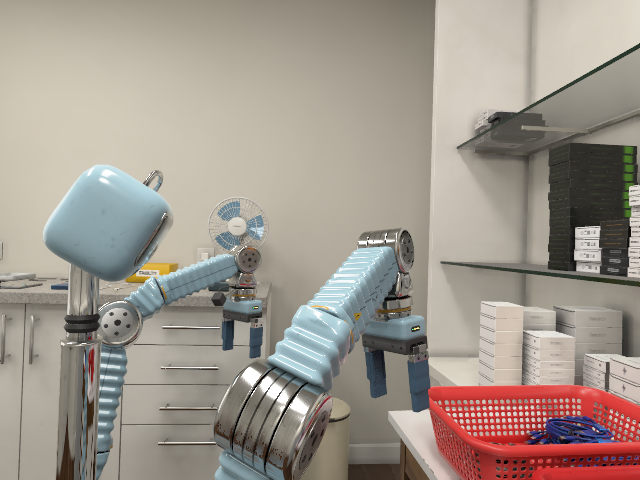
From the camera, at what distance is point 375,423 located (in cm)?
221.8

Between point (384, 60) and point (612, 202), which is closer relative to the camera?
point (612, 202)

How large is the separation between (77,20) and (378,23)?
1498 millimetres

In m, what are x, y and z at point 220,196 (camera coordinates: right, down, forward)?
(-0.499, -0.218, 2.166)

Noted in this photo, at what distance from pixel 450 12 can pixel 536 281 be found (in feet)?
3.29

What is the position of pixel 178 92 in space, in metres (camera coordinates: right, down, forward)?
(-0.705, -0.735, 2.154)

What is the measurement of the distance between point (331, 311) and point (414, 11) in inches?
87.93

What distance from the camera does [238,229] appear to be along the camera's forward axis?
6.173 ft

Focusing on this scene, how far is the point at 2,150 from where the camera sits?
208.2 cm

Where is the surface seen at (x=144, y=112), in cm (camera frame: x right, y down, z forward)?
(-86.9, -63.1, 213.9)

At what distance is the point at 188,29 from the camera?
85.11 inches

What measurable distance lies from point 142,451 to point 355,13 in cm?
220.7

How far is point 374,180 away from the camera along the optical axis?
2232 millimetres

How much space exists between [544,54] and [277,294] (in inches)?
59.66

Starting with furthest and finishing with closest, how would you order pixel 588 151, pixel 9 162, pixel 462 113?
pixel 9 162 > pixel 462 113 > pixel 588 151

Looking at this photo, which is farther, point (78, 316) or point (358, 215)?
point (358, 215)

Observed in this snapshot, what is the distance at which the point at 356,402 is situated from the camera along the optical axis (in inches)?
87.06

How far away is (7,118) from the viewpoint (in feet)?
6.84

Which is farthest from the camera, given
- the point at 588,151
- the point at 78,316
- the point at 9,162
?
the point at 9,162

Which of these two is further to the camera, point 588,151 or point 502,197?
point 502,197

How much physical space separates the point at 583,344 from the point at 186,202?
5.777 ft

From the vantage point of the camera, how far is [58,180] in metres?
2.10

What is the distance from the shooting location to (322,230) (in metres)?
2.21
